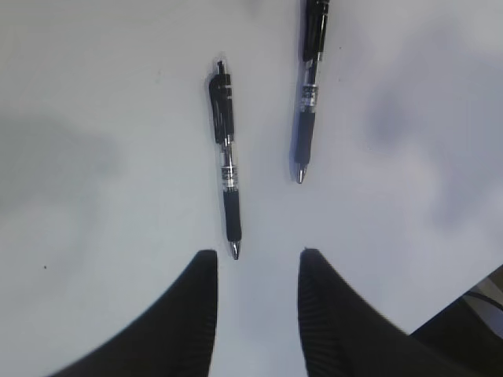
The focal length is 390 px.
Q: Find how much the pen located at 221,90 is above or below the end effector axis, per the wrist camera.
(A) 3.0 cm down
(B) 3.0 cm up
A: B
Q: Please estimate how far the pen located at 221,90 lies ahead of the gripper tips along its pointing axis.
(A) 8.7 cm
(B) 17.6 cm
(C) 35.8 cm
A: B
Q: Side offset from my fingertips to the pen located at 221,90?
(A) 2.5 cm to the left
(B) 2.5 cm to the right
A: A
